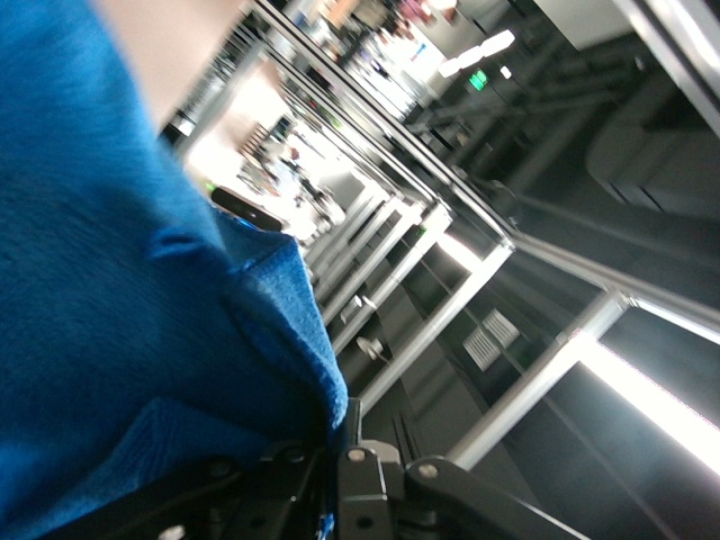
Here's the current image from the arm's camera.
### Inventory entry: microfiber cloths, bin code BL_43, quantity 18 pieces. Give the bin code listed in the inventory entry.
BL_43

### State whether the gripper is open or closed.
Closed

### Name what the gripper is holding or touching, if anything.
A blue cloth

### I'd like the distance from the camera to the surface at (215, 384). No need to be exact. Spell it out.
one hundred twenty-five millimetres

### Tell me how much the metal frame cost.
The photo can't show what the metal frame cost, so I can't tell.

